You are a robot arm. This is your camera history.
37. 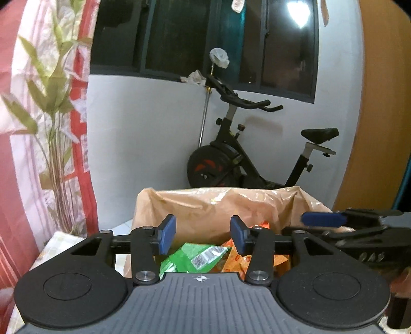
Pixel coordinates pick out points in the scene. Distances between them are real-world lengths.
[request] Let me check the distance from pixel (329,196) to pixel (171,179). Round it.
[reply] 125 centimetres
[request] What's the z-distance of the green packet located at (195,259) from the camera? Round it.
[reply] 24 centimetres
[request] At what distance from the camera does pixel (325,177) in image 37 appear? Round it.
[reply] 118 centimetres
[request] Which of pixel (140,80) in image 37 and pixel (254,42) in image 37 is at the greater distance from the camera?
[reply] Pixel (254,42) in image 37
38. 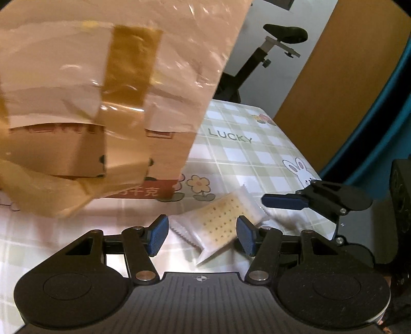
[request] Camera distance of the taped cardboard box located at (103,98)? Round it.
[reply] 9 centimetres
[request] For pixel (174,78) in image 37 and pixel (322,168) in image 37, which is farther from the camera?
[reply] Pixel (174,78) in image 37
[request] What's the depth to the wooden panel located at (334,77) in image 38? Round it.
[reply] 48 centimetres
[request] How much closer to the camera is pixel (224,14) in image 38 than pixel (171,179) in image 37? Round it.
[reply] 149 centimetres
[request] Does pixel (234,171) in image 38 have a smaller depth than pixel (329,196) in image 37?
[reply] Yes
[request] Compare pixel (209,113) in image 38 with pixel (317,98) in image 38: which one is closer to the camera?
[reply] Pixel (209,113) in image 38
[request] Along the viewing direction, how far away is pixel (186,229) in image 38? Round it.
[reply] 16 centimetres
